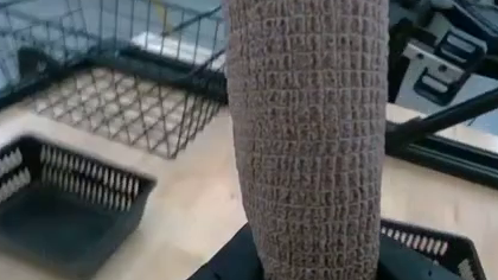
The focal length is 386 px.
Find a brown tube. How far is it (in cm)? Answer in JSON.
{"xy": [302, 123], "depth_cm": 6.7}
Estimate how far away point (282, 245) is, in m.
0.07
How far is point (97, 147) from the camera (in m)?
0.48
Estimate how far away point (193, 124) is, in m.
0.55
